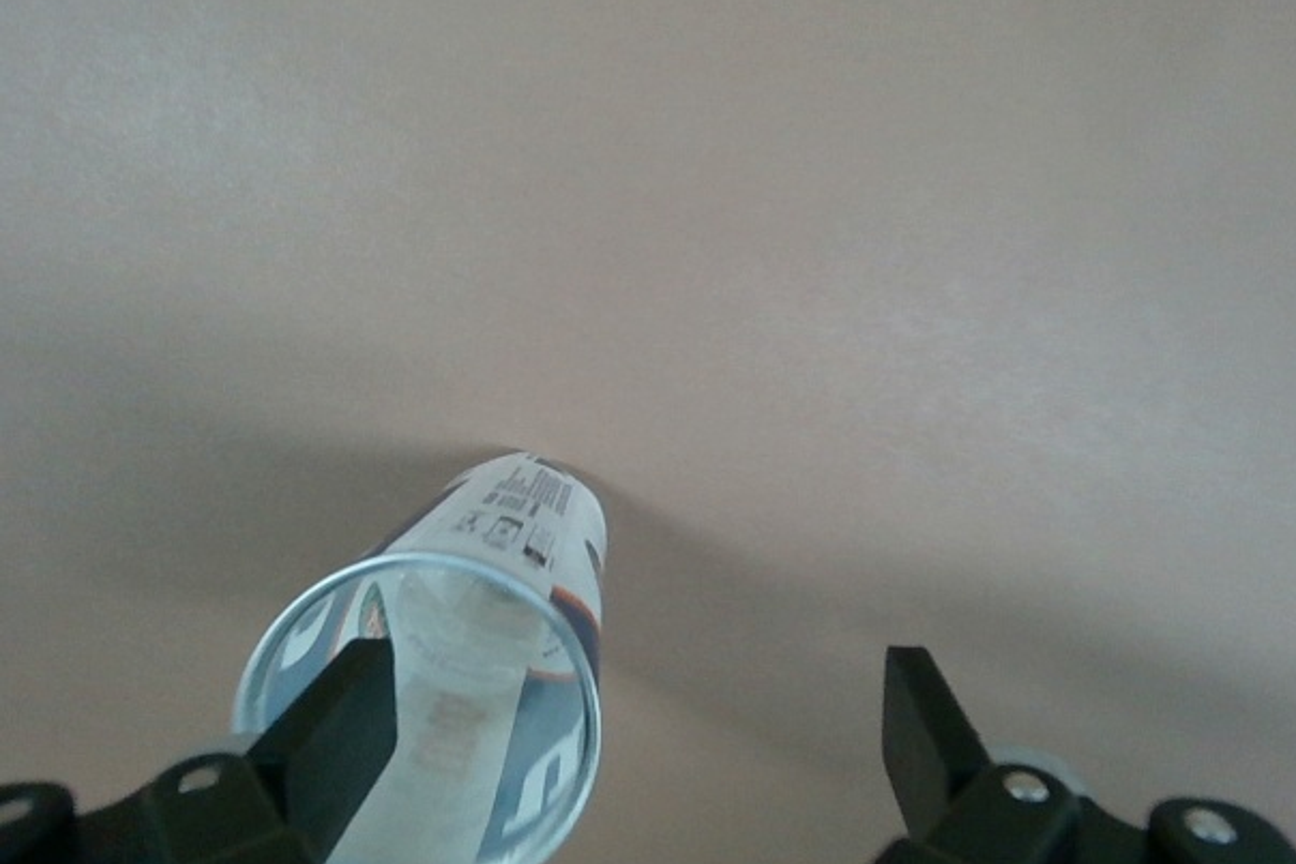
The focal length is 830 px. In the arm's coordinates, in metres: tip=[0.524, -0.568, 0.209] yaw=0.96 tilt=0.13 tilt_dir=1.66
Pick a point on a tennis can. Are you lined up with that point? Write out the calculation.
Tennis can: at (505, 584)
Going straight down, the gripper lands at: (626, 512)
Gap right in the picture ≈ -0.032 m
Gap up in the picture ≈ 0.011 m (measured parallel to the ground, though from here the point appears below the landing spot)
Picture right, in the arm's axes = (cos(yaw), sin(yaw)) = (cos(0.96), sin(0.96)) = (0.574, 0.819)
Picture up, in the arm's axes = (-sin(yaw), cos(yaw)) = (-0.819, 0.574)
Move = gap right × picture right + gap up × picture up = -0.032 × (0.574, 0.819) + 0.011 × (-0.819, 0.574) = (-0.027, -0.020) m
Goal = tip + move = (0.524, -0.568) + (-0.027, -0.020) = (0.497, -0.588) m
Distance to move = √((-0.027)² + (-0.020)²) = 0.034 m
Lined up (within 0.02 m)? 0.034 ≥ 0.02, so no
